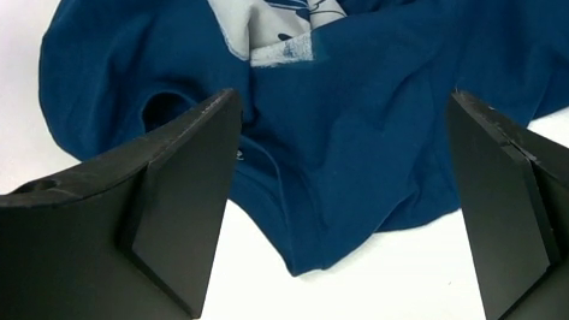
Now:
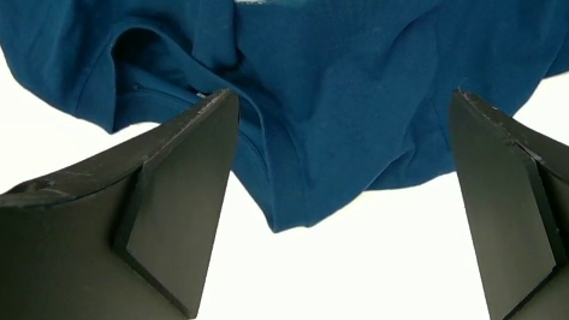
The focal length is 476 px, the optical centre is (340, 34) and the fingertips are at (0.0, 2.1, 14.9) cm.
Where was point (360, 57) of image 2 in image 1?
[363, 109]
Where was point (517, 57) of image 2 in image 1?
[506, 101]
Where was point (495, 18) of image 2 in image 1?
[483, 68]
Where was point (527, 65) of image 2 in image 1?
[516, 108]
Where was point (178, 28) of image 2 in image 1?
[201, 91]
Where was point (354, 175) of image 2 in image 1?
[364, 217]
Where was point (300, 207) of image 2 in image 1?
[316, 250]
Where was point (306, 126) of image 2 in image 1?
[318, 175]
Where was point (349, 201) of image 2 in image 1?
[361, 243]
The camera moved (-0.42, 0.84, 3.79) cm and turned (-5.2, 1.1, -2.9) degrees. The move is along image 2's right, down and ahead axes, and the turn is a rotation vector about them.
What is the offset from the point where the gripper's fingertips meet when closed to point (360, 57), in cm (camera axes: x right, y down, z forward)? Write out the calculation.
In image 1: (363, 109)
Lens distortion: small
Without the rotation = (363, 109) rotated by (5.2, -1.1, 2.9) degrees = (351, 66)
Shift in x = 351 - 360 = -9 px, too small to triangulate
Depth ≈ 30.0 cm
Right of the camera = (x - centre x) × depth / focal length = (360 - 340) × 30.0 / 476 = 1.3 cm
Down from the camera = (y - centre y) × depth / focal length = (57 - 34) × 30.0 / 476 = 1.4 cm
From the fingertips = (right, down, depth) - fingertips = (1.3, 1.4, 30.0) - (0.0, 2.1, 14.9) = (1.3, -0.7, 15.1) cm
Between the fingers? no
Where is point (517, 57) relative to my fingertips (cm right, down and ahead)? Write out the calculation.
In image 1: (506, 101)
Lens distortion: small
Without the rotation = (506, 101) rotated by (5.2, -1.1, 2.9) degrees = (492, 65)
Shift in x = 492 - 517 = -25 px
Pixels from centre = 492 - 340 = 152 px
Depth = (focal length × move right - pixels from centre × move ahead) / shift = (476 × (-0.42) - 152 × 3.79) / (-25) = (-199.92 - 576.08) / (-25) = -776 / (-25) = 31.0 cm
Right of the camera = (x - centre x) × depth / focal length = (517 - 340) × 31.0 / 476 = 11.5 cm
Down from the camera = (y - centre y) × depth / focal length = (57 - 34) × 31.0 / 476 = 1.5 cm
From the fingertips = (right, down, depth) - fingertips = (11.5, 1.5, 31.0) - (0.0, 2.1, 14.9) = (11.5, -0.6, 16.1) cm
Between the fingers? no
